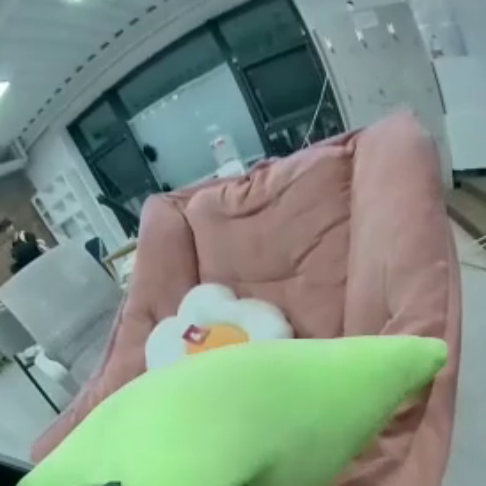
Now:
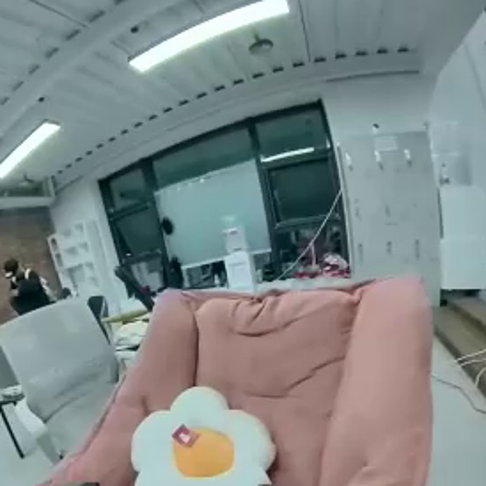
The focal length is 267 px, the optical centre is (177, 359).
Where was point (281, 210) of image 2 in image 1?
[266, 109]
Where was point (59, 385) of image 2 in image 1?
[73, 330]
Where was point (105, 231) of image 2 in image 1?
[87, 175]
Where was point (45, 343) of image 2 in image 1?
[53, 299]
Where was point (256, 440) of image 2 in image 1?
[270, 325]
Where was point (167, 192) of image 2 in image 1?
[141, 118]
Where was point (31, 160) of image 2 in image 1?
out of view
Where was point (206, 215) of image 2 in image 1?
[188, 132]
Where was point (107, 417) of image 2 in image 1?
[116, 337]
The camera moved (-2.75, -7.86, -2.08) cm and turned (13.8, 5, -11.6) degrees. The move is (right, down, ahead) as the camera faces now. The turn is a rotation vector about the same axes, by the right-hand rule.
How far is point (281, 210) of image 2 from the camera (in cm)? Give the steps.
Same point in image 1: (266, 109)
Lens distortion: too large to triangulate
Depth by eye ≈ 304.5 cm
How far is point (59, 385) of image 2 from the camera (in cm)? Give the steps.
Same point in image 1: (73, 330)
Lens distortion: too large to triangulate
Depth by eye ≈ 109.8 cm
